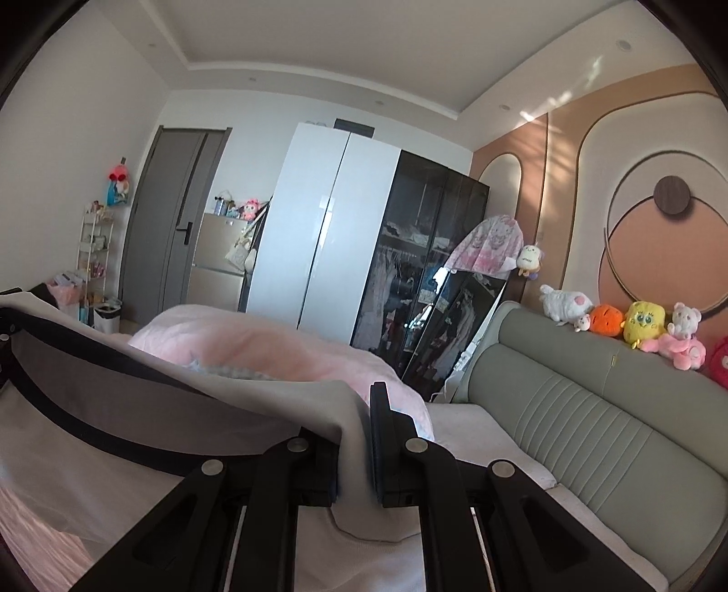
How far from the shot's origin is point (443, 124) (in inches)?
79.75

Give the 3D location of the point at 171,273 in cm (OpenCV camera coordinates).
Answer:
(-177.0, -39.7, 214.6)

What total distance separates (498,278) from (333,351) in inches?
48.39

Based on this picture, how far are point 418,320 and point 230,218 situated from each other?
1.60 meters

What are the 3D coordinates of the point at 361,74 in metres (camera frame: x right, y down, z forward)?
(-0.010, -1.985, 1.674)

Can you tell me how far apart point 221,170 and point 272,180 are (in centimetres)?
51.8

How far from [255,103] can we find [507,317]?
8.986ft

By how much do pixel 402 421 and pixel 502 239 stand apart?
5.877ft

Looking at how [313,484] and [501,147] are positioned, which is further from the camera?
[501,147]

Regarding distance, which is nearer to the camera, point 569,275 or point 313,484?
point 313,484

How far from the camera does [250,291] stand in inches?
71.76

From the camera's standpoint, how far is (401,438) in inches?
3.19

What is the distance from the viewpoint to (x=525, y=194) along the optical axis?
1528 mm

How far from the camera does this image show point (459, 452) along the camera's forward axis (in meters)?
0.88

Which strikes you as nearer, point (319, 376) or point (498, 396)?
point (319, 376)

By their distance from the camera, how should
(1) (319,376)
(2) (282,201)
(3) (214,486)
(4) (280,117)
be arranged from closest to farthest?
(3) (214,486) → (1) (319,376) → (2) (282,201) → (4) (280,117)

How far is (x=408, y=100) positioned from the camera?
1828 millimetres

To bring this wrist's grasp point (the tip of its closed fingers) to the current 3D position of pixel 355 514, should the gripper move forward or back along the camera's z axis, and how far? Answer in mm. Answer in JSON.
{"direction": "back", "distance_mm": 56}

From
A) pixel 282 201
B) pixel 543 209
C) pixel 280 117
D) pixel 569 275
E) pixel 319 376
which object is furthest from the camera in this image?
pixel 280 117

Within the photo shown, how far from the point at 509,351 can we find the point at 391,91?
85.30 inches

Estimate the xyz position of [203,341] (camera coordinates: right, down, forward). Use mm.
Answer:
(-410, 65, 637)

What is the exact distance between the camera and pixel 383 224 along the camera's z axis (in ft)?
6.40

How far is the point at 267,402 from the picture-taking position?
94 mm

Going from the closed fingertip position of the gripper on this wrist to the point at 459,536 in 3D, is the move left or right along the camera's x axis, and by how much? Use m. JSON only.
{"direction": "right", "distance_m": 0.019}

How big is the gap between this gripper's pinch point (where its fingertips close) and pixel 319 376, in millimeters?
579

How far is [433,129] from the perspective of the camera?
2.16 m

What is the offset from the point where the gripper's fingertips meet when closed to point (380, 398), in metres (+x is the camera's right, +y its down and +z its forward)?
(0.005, -0.005, -0.026)
